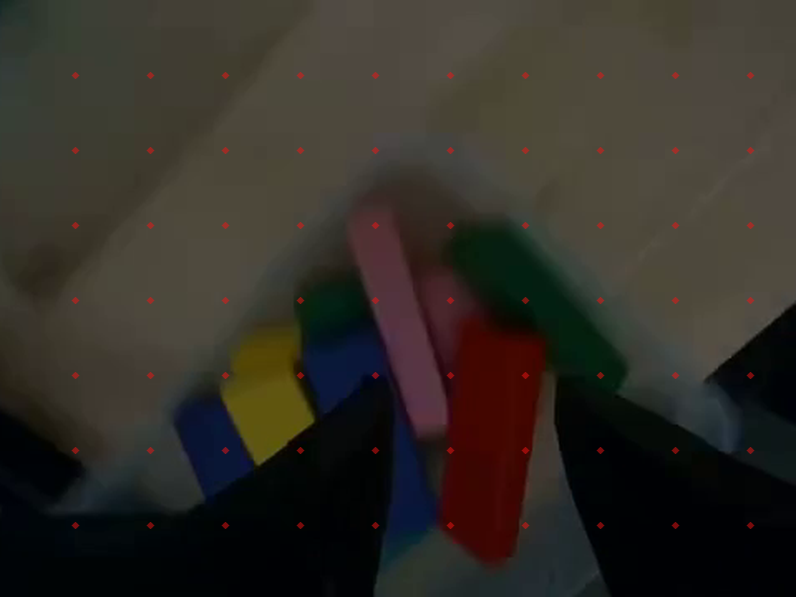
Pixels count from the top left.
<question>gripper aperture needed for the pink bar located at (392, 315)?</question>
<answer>0.014 metres</answer>
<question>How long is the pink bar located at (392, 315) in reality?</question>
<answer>0.072 metres</answer>
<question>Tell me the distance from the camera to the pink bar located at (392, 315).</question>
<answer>0.155 metres</answer>
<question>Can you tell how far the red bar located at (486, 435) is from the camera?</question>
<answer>0.159 metres</answer>
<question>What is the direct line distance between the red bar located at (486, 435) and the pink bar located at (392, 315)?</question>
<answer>0.045 metres</answer>
